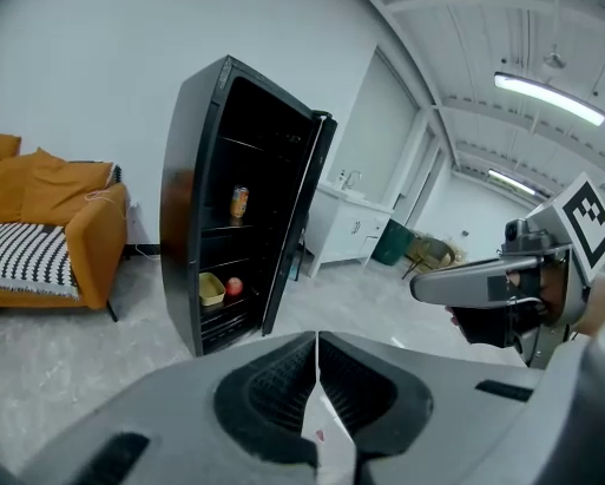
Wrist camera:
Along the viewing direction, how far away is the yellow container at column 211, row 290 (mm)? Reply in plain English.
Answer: From the lens, the yellow container at column 211, row 290 is about 736 millimetres away.
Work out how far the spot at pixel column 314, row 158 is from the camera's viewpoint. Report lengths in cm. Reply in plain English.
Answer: Seen from the camera, the spot at pixel column 314, row 158 lies at a depth of 58.6 centimetres.
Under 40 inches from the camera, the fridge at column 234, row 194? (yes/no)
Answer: Yes.
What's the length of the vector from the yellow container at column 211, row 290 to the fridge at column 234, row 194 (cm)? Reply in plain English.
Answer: distance from the yellow container at column 211, row 290 to the fridge at column 234, row 194 is roughly 42.8 centimetres
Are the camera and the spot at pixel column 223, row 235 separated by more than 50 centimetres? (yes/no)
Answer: Yes.
